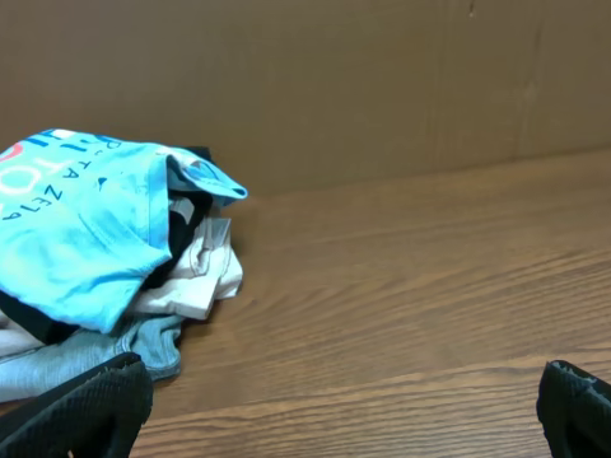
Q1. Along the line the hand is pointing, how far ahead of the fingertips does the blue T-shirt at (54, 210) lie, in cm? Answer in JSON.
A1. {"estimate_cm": 24.9}

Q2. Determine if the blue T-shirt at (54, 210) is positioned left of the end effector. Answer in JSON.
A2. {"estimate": true}

